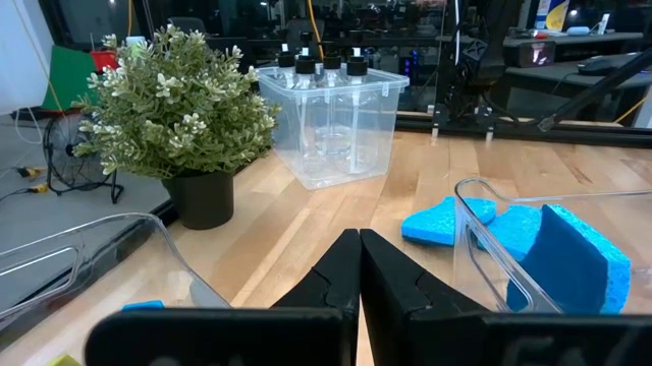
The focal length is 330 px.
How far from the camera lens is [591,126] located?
69.5cm

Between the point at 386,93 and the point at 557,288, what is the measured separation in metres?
0.329

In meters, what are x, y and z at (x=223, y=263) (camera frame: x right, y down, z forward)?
(-0.111, 0.081, 0.347)

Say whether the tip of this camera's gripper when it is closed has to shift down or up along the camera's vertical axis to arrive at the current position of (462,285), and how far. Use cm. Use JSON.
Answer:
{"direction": "down", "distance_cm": 7.5}

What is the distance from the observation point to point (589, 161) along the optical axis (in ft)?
1.919

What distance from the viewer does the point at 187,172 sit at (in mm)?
364

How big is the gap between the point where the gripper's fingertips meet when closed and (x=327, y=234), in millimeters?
287

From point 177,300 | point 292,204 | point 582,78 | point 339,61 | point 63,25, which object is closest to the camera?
point 177,300

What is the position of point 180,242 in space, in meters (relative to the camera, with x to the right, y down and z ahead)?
(-0.173, 0.065, 0.382)

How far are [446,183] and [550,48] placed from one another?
1059 millimetres

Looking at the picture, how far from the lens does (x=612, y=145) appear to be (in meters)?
0.649

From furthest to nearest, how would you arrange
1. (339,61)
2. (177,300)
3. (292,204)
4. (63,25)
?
(63,25) > (339,61) > (292,204) > (177,300)

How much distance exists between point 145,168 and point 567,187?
56.8 cm

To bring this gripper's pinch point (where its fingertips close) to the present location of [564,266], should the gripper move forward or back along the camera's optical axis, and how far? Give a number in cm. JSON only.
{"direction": "forward", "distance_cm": 9.6}

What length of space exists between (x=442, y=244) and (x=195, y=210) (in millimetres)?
284

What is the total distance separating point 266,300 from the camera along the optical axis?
30.0 cm

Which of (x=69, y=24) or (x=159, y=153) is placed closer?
(x=159, y=153)

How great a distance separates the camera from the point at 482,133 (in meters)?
0.698

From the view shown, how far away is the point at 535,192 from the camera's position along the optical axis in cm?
48.1

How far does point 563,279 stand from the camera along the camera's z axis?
206 millimetres

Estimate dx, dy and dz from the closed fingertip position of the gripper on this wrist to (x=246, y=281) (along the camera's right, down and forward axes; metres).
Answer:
(-0.092, 0.074, 0.215)

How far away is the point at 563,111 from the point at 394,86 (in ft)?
1.362

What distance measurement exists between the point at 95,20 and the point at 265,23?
1.858 meters

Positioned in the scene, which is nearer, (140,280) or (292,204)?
(140,280)

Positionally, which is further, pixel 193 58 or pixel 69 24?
pixel 69 24

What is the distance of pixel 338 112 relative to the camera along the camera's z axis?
45.1 centimetres

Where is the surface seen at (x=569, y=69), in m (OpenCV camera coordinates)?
(0.815, -0.398, 1.104)
